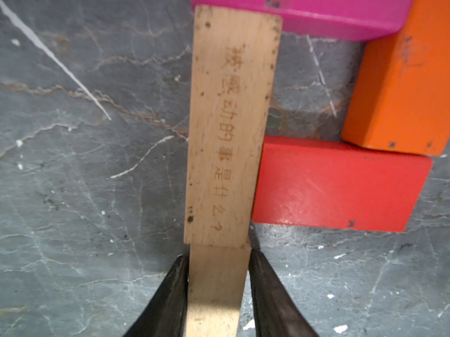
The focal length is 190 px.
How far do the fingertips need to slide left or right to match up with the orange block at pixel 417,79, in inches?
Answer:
right: 2.3 inches
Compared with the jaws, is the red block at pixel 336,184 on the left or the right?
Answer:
right
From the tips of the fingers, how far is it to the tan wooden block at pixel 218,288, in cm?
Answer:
1.4 centimeters
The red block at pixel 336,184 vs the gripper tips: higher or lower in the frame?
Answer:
higher
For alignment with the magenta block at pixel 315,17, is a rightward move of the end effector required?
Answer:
yes
